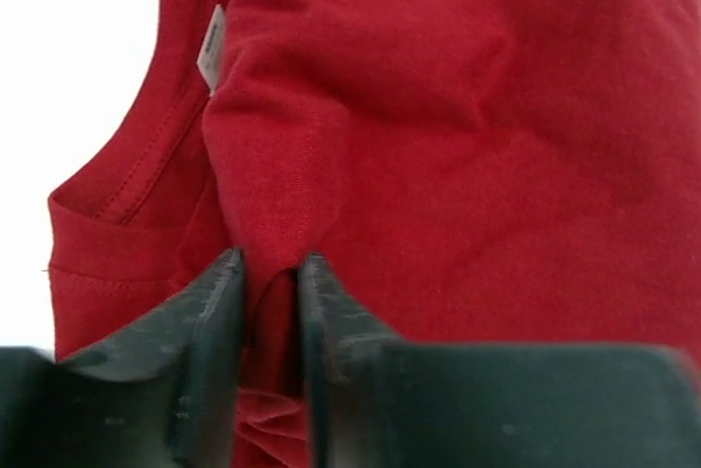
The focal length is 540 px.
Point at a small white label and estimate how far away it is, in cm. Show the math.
Pixel: (213, 44)
Edge pixels: (206, 81), (216, 6)
Apparent size = sqrt((216 - 206)^2 + (81 - 6)^2) = 76 px
Real size ≈ 2.7 cm
Depth = focal length * real size / apparent size = 540 * 2.7 / 76 = 19.2 cm
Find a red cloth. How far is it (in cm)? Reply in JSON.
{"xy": [456, 108], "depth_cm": 19.0}
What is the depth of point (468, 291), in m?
0.18
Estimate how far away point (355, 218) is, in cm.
18.2
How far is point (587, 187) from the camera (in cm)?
18.7
